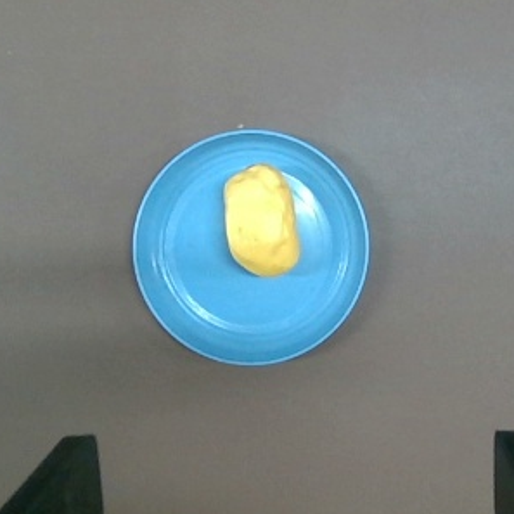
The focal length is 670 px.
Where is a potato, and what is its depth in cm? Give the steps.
Location: (258, 220)
Endpoints: (253, 167), (267, 275)
Size in the image = sqrt((267 - 253)**2 + (275 - 167)**2) = 109 px
True size ~ 8.9 cm
Depth = focal length * true size / size in the image = 670 * 8.9 / 109 = 54.7 cm
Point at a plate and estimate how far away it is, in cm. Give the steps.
Location: (179, 286)
Endpoints: (132, 247), (369, 247)
Size in the image = 369 - 132 = 237 px
True size ~ 19.9 cm
Depth = focal length * true size / size in the image = 670 * 19.9 / 237 = 56.3 cm
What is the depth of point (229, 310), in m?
0.575
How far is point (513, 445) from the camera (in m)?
0.137
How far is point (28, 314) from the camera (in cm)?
57.8
